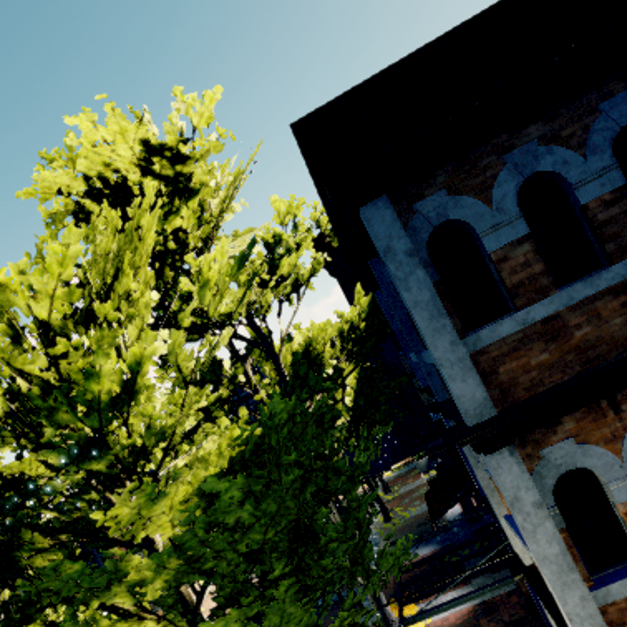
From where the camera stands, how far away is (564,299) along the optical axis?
17.4ft

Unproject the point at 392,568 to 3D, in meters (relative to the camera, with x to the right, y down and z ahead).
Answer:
(0.77, 2.52, 4.98)

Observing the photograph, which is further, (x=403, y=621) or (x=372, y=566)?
(x=372, y=566)

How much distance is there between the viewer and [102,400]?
429 centimetres

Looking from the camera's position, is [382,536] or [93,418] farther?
[382,536]

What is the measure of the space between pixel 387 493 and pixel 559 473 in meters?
26.6

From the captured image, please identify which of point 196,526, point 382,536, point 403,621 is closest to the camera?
point 196,526

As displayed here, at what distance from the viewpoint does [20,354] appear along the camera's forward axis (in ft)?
14.2

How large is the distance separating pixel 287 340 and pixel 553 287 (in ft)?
65.4

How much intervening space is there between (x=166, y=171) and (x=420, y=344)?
8.17 m

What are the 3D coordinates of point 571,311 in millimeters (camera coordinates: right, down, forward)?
(2552, 6, 5374)

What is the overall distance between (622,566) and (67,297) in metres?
5.84

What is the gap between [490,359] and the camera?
17.8 ft

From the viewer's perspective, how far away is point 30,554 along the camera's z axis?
15.3 ft

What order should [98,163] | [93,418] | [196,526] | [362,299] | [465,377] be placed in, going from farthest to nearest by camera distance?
[362,299]
[98,163]
[465,377]
[93,418]
[196,526]

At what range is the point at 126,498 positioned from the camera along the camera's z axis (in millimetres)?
3674

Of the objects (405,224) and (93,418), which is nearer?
(93,418)

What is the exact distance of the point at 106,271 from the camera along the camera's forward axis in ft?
18.3

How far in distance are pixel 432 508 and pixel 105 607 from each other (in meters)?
10.6

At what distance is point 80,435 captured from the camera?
14.5 feet

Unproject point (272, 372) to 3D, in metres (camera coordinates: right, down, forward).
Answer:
(-1.20, 1.79, 15.40)

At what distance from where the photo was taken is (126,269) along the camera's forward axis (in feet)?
19.7

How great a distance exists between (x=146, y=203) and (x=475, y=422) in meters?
4.43
